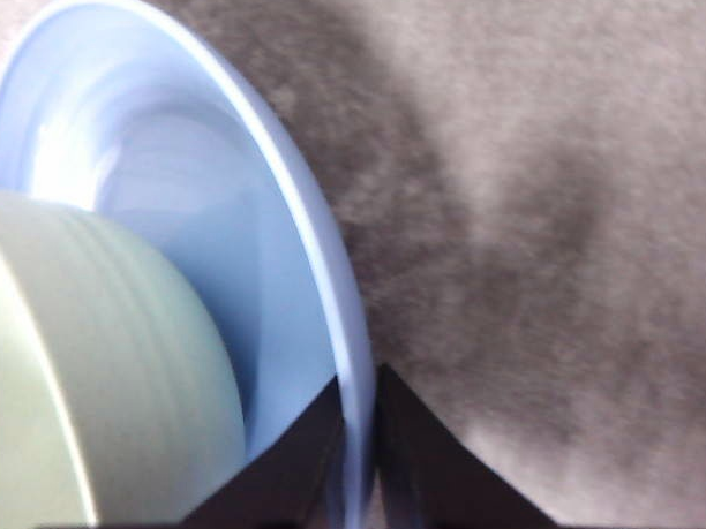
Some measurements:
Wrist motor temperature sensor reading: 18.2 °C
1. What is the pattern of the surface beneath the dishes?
The surface has a mottled, speckled pattern.
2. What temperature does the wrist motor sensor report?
18.2 °C
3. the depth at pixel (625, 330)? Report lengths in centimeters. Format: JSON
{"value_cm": 9}
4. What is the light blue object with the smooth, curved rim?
It is a dish, resembling a shallow bowl or plate.
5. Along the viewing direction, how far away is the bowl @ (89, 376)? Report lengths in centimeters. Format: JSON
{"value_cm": 10}
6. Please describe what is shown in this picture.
The picture is a close-up of a pale green, rounded vessel resting in a larger light blue dish on a mottled grey-brown surface, with dark gripper parts visible at the bottom edge.
